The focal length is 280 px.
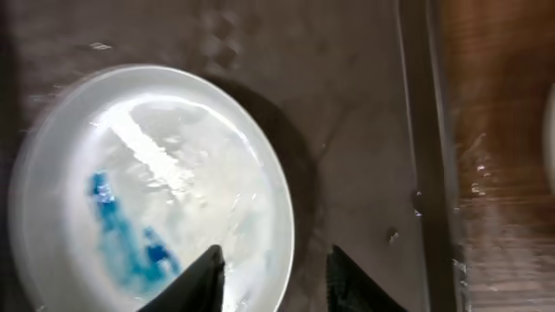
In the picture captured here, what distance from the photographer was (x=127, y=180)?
189 mm

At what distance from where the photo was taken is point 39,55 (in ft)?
0.68

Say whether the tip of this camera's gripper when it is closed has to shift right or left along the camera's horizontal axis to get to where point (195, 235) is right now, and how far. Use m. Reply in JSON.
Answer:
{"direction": "left", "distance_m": 0.050}

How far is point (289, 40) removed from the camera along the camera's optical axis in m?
0.17

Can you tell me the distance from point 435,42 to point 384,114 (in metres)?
0.04

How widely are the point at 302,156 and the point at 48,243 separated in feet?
0.65

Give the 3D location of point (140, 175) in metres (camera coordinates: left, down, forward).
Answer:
(0.089, 0.014, 0.186)

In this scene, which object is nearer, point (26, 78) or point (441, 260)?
point (441, 260)

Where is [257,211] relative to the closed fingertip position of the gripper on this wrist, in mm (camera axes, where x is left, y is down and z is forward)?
(10, -2, 71)

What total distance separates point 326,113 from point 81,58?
0.581 ft

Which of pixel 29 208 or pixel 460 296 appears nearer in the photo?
pixel 460 296

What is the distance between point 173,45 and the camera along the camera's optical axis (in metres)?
0.18

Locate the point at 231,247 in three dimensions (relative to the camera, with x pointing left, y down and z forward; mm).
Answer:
(26, 57, 172)

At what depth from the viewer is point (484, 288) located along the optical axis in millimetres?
144

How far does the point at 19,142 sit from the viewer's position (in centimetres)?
21.0

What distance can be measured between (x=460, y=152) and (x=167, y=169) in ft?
0.56

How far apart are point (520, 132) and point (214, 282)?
0.526ft

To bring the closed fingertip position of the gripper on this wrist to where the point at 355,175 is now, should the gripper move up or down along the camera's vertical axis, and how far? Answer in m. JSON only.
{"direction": "up", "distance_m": 0.023}

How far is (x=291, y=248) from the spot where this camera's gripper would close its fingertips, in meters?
0.06

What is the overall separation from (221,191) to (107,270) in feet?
0.34

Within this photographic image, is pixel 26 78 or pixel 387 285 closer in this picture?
pixel 387 285

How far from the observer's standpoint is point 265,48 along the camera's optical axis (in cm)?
16.9

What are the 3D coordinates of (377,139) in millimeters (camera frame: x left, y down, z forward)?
(-57, -8, 155)

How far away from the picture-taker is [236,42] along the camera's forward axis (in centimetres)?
17.3

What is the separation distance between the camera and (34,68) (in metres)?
0.21
